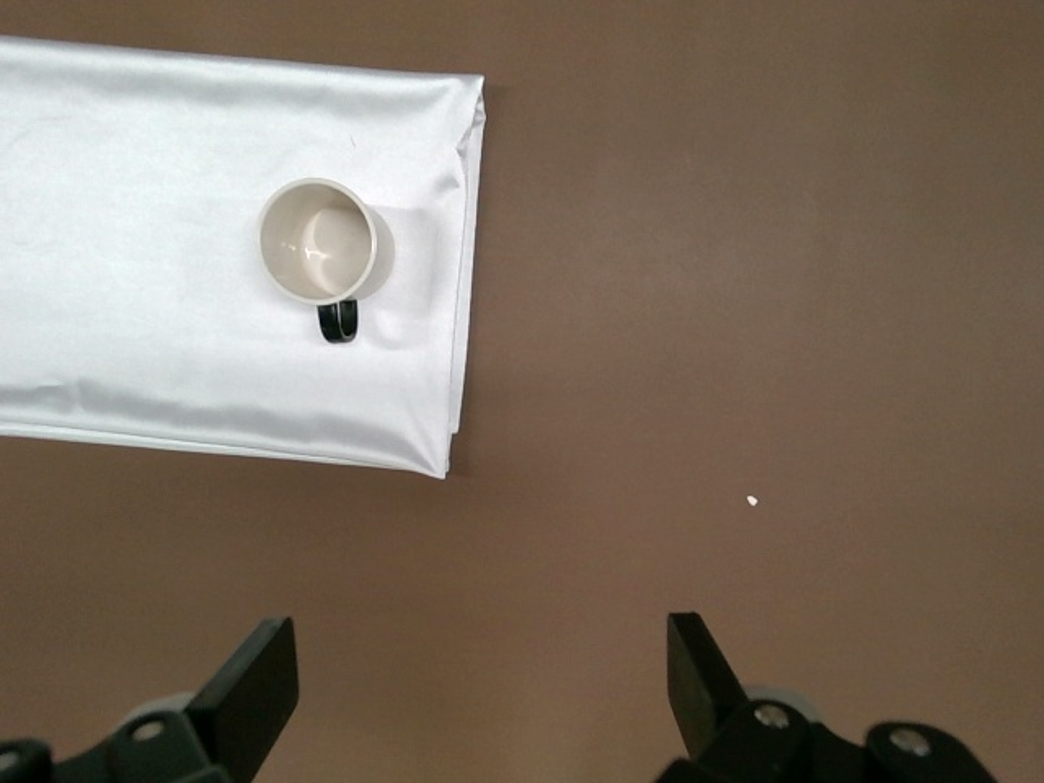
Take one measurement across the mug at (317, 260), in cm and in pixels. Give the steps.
True size ≈ 9.7 cm
Edge pixels: (263, 260), (374, 260)
Size in the image = 374 − 263 = 111 px
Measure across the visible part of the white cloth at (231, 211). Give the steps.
True size ≈ 34.6 cm
Edge pixels: (212, 451), (244, 59)
Size in the image = √((244 − 212)² + (451 − 59)²) = 393 px
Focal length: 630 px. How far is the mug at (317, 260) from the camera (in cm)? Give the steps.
Distance from the camera = focal length × true size / size in the image = 630 × 9.7 / 111 = 55.1 cm
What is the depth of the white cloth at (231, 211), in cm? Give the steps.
Distance from the camera = focal length × true size / size in the image = 630 × 34.6 / 393 = 55.5 cm
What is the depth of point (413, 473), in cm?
59.2
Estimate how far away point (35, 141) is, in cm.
55.6
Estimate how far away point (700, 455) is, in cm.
58.3
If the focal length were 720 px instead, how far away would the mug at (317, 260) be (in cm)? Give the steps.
Distance from the camera = focal length × true size / size in the image = 720 × 9.7 / 111 = 62.9 cm
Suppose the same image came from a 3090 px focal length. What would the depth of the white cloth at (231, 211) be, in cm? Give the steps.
Distance from the camera = focal length × true size / size in the image = 3090 × 34.6 / 393 = 272.0 cm
